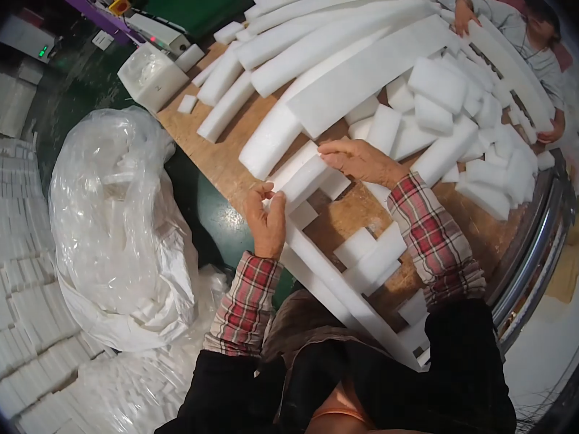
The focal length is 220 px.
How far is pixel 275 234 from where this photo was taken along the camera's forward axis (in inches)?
13.06

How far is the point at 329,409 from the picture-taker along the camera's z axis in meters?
0.172

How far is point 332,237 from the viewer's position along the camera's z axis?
469 millimetres

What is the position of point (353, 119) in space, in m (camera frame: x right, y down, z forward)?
(0.140, -0.216, 0.444)

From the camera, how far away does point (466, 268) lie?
21.6 centimetres

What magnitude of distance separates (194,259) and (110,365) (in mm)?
1084

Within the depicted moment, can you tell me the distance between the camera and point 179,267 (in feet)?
3.042

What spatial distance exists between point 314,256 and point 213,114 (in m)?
0.370

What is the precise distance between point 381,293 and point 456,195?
0.309 meters

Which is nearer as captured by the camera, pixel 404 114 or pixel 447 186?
pixel 404 114

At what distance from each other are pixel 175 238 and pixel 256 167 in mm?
767

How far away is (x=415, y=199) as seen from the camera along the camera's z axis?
264mm

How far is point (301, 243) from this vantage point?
357mm

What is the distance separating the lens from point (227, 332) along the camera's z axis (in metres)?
0.302

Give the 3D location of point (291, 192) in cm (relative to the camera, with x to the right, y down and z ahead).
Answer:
(0.4, -3.9, 35.7)

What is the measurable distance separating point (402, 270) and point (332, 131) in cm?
35.4

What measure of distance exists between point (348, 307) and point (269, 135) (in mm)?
339

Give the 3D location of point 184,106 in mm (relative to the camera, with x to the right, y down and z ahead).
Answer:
(-276, -293, 490)

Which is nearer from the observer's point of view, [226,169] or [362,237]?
[362,237]

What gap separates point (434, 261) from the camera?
0.247 m
